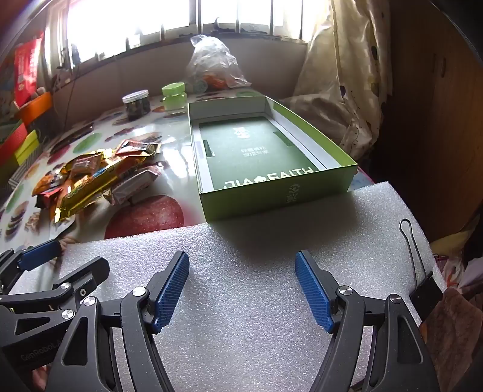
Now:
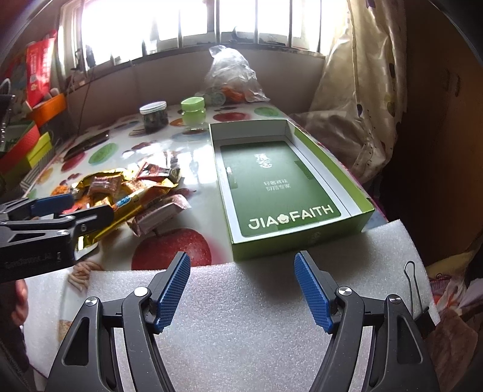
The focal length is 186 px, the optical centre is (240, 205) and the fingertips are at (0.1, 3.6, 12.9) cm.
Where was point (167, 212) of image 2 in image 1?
[141, 180]
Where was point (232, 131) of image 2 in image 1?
[211, 108]
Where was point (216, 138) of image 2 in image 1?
[195, 117]
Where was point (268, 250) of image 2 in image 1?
[242, 207]
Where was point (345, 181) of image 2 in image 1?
[326, 141]
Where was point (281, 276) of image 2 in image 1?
[258, 237]
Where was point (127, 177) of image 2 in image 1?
[107, 156]
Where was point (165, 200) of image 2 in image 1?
[140, 170]
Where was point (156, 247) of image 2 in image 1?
[130, 215]
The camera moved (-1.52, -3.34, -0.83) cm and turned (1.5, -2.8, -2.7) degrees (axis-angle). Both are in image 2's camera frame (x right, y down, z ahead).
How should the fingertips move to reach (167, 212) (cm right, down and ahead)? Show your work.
Same point in image 1: (141, 180)
Lens distortion: too large to triangulate
Depth by eye ≈ 18.7 cm
Right of the camera ≈ -7.9 cm
Down from the camera ≈ 0.8 cm
Offset = (right, down, depth) − fingertips = (-7.9, 0.8, 18.7) − (0.1, 3.6, 12.9) = (-8.0, -2.8, 5.8) cm
Would closing now pinch that exact spot? no
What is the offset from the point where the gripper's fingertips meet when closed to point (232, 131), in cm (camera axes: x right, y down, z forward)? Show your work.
Same point in image 1: (211, 108)
Lens distortion: too large to triangulate
Depth by eye ≈ 31.5 cm
Right of the camera ≈ -1.4 cm
Down from the camera ≈ -13.3 cm
Offset = (right, down, depth) − fingertips = (-1.4, -13.3, 31.5) − (0.1, 3.6, 12.9) = (-1.5, -16.9, 18.6) cm
Would closing now pinch that exact spot? no
